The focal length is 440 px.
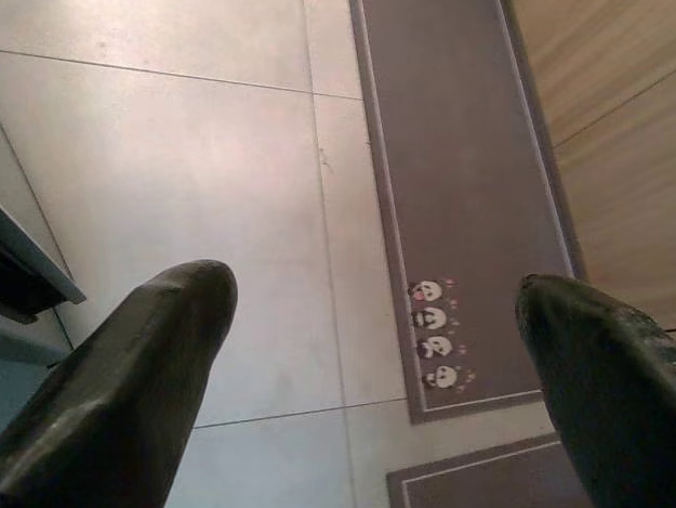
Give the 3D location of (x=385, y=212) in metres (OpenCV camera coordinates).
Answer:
(0.091, -0.079, 0.840)

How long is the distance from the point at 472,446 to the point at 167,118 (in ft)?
2.568

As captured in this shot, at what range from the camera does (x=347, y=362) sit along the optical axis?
0.742 m

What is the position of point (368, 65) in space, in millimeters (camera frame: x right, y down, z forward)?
(63, -395, 909)

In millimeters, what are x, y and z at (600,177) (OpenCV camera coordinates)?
(532, -156, 880)

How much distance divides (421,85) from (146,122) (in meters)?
0.570

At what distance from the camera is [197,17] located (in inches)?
32.11

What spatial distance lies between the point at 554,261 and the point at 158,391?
3.457ft

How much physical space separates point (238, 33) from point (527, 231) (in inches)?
28.79

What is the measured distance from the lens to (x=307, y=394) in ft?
2.303

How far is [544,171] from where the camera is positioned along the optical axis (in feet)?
3.211

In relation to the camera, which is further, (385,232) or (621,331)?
(385,232)

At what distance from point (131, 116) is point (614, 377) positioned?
2.640ft

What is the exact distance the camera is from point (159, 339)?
0.214 feet

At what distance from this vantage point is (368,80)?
90.1cm

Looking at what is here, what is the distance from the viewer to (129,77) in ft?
2.440

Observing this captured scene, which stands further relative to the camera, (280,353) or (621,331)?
(280,353)

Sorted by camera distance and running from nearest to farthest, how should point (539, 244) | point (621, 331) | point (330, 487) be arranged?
point (621, 331)
point (330, 487)
point (539, 244)

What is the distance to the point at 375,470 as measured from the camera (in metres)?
0.706

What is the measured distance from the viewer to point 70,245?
0.637 meters

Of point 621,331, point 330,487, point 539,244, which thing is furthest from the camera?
point 539,244

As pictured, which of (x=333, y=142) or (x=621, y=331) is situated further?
(x=333, y=142)

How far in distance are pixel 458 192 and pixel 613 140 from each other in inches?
12.26
